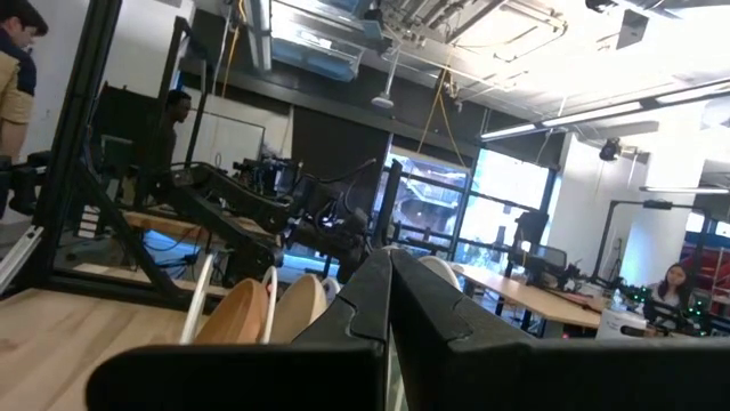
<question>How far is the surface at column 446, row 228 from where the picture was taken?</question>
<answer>499 cm</answer>
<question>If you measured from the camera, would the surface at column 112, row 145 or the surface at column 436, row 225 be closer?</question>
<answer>The surface at column 112, row 145</answer>
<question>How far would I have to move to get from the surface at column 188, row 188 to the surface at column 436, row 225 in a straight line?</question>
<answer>444 cm</answer>
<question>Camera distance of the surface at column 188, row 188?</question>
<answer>76 cm</answer>
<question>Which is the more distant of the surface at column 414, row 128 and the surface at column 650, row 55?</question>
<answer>The surface at column 414, row 128</answer>
